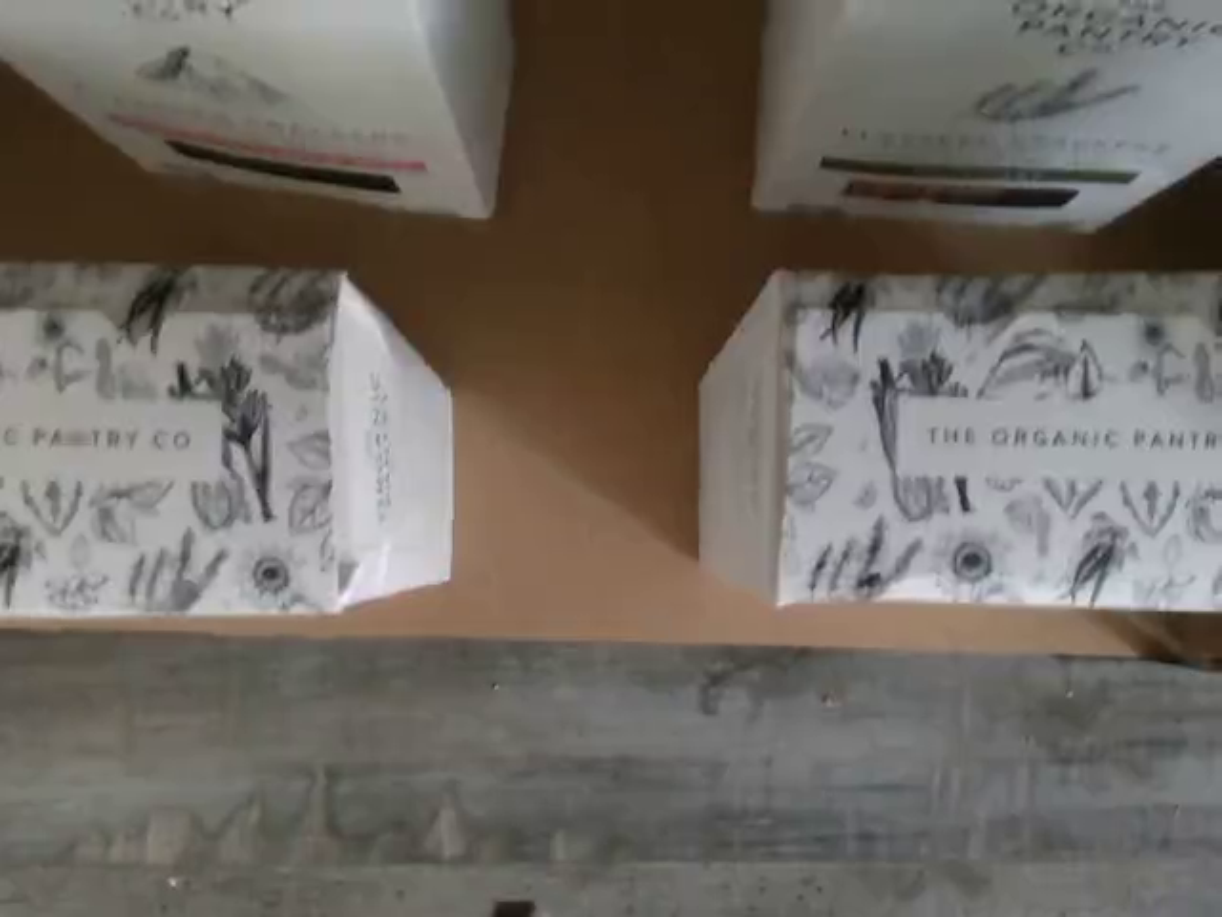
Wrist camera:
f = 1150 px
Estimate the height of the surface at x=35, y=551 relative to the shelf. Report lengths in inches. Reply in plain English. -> Its height is 7.2 inches.
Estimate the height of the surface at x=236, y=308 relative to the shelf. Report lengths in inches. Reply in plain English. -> Its height is 7.2 inches.
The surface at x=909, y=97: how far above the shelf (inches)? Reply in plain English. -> Its height is 4.1 inches.
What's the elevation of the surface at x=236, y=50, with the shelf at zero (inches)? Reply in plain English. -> It's 4.8 inches up.
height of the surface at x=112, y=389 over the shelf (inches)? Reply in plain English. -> Its height is 7.3 inches.
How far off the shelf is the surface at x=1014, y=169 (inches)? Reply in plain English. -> It's 2.3 inches up.
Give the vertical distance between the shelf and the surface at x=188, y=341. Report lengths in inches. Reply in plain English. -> Its height is 7.3 inches.
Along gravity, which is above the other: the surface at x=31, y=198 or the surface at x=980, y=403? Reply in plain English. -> The surface at x=980, y=403 is higher.
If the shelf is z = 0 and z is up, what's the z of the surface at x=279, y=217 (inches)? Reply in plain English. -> Its height is 0.0 inches.
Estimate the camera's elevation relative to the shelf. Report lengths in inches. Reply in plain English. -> The camera is at 15.6 inches.
